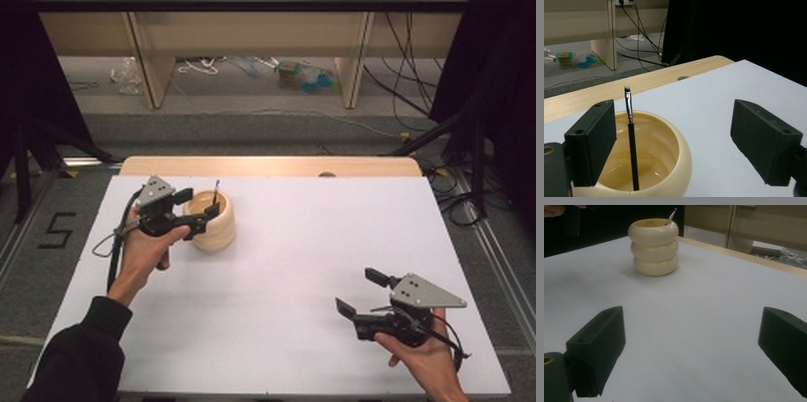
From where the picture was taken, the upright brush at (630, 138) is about 16.2 centimetres away.
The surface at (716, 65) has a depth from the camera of 58.7 centimetres.
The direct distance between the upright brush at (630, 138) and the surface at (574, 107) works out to 23.4 centimetres.
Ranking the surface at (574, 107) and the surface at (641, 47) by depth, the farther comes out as the surface at (641, 47).
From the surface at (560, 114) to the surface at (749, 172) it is 33.2 centimetres.
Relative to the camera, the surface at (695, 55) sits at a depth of 145.2 centimetres.
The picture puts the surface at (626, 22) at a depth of 154.5 centimetres.
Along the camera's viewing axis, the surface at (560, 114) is 31.4 centimetres out.
